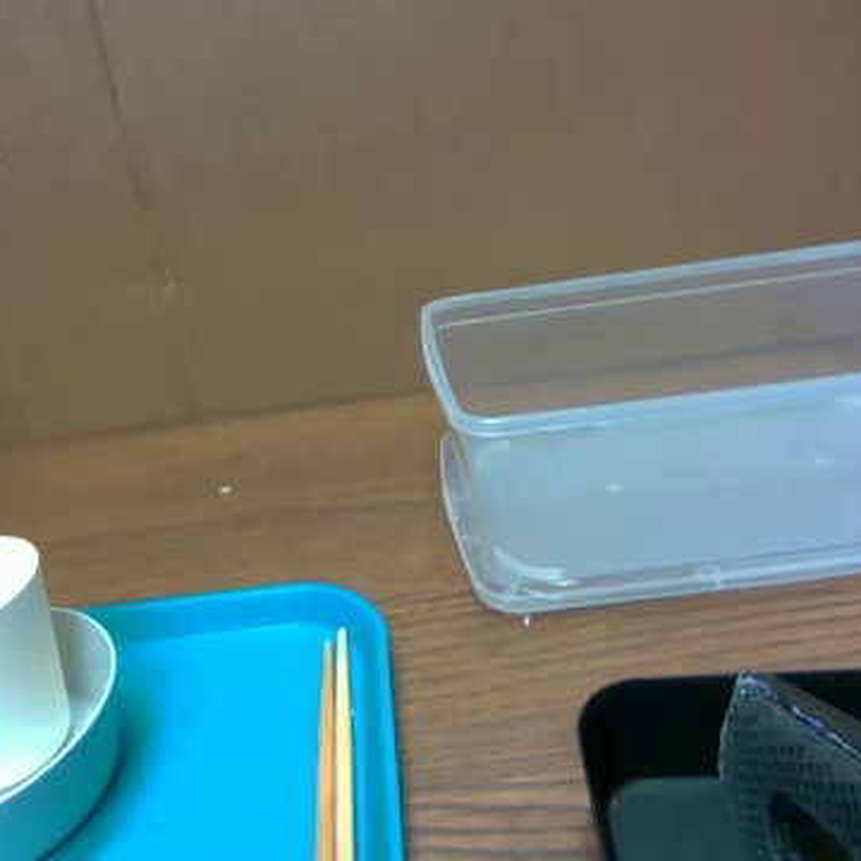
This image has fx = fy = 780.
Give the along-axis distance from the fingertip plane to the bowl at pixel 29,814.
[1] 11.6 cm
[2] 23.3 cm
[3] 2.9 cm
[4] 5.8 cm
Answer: [1]
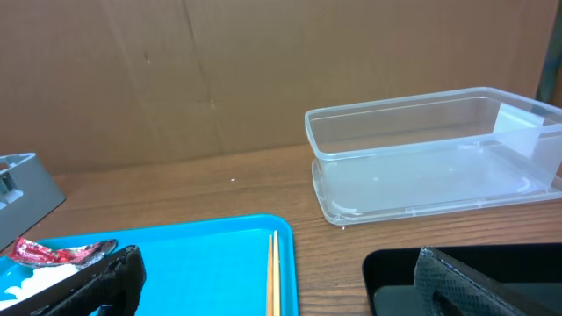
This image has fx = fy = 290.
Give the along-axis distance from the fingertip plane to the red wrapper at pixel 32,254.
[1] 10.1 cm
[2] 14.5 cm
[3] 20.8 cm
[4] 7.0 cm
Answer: [3]
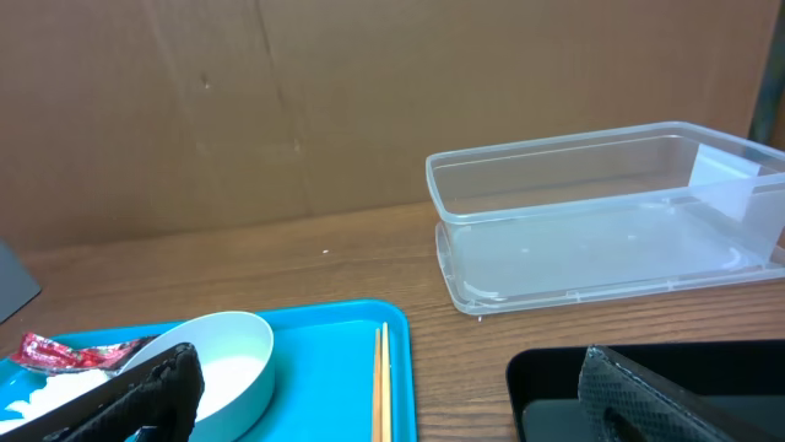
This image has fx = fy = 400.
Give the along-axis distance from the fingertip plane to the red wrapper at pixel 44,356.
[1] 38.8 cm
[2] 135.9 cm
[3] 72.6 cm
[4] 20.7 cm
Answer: [4]
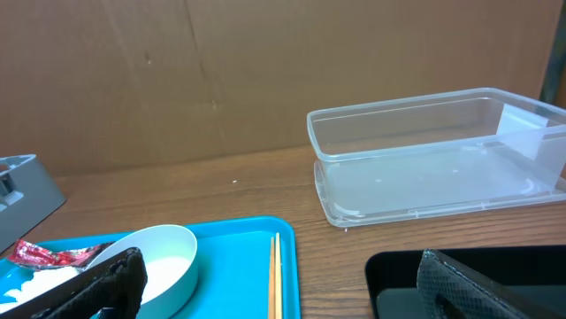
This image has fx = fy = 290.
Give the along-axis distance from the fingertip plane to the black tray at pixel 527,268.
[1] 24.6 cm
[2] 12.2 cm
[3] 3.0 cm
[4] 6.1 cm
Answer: [2]
